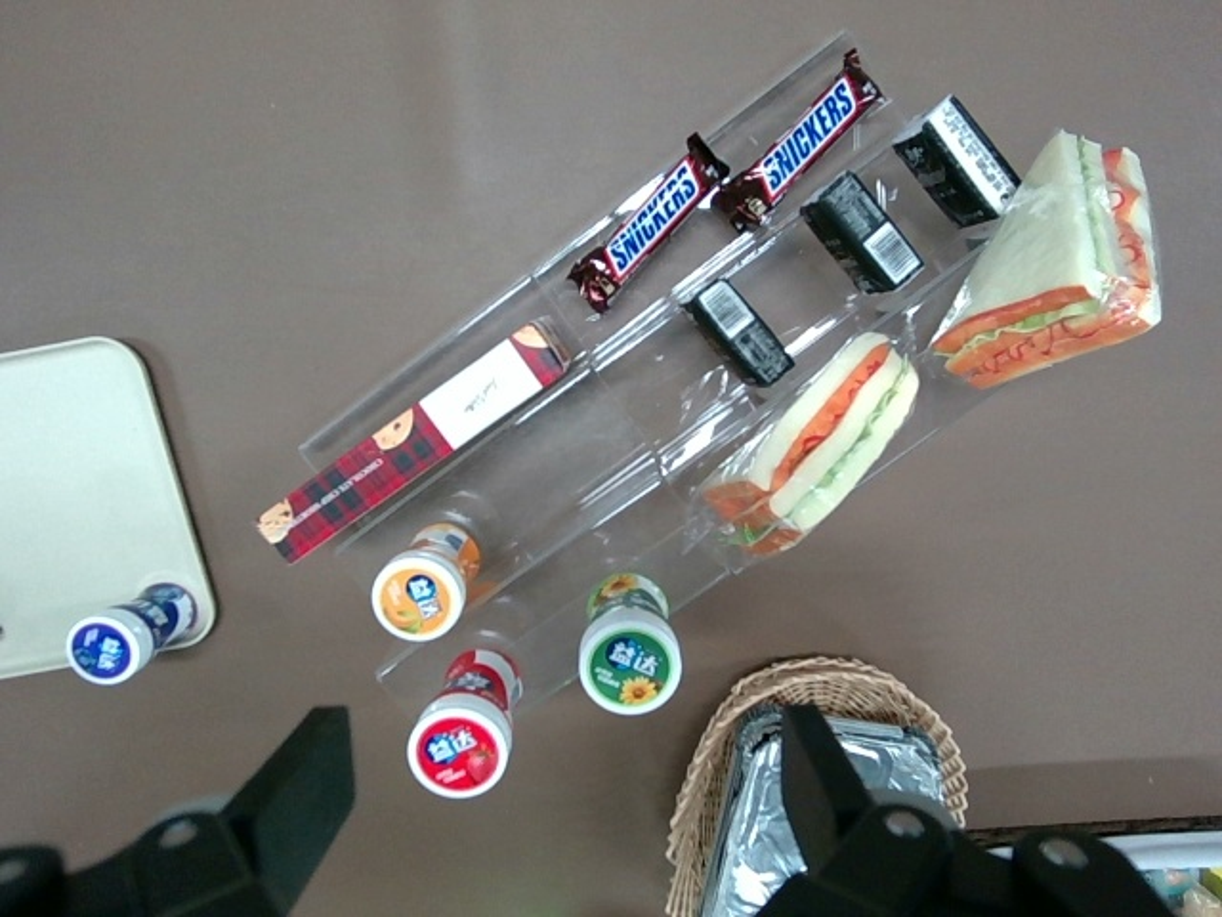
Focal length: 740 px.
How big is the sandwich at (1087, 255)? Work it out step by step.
Real size ≈ 13.3 cm
Edges: (1018, 376), (1140, 166)
Size in the image = sqrt((1140 - 1018)^2 + (376 - 166)^2) = 243 px
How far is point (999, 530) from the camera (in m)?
0.616
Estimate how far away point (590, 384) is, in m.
0.590
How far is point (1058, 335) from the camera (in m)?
0.369
